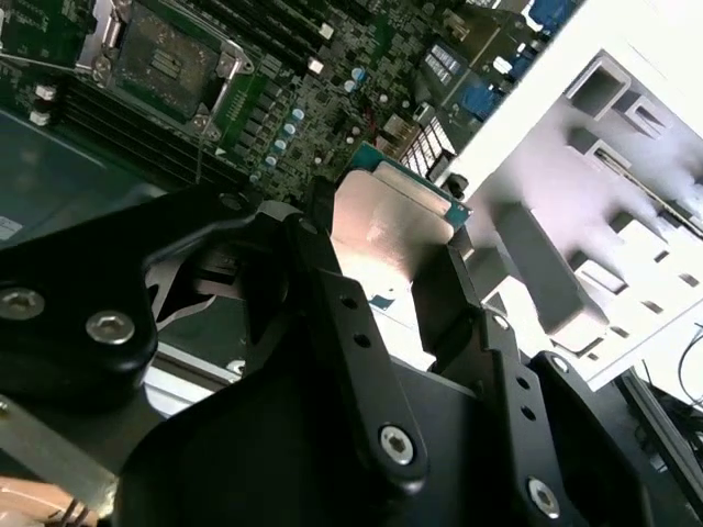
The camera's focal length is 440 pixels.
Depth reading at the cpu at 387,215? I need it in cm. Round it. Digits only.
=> 14
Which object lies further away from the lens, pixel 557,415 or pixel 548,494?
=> pixel 557,415
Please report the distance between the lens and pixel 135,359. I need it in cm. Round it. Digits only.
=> 6
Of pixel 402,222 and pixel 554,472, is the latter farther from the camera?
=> No
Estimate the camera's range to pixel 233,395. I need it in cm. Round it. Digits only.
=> 7
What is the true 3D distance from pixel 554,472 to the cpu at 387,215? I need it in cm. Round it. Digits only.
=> 9
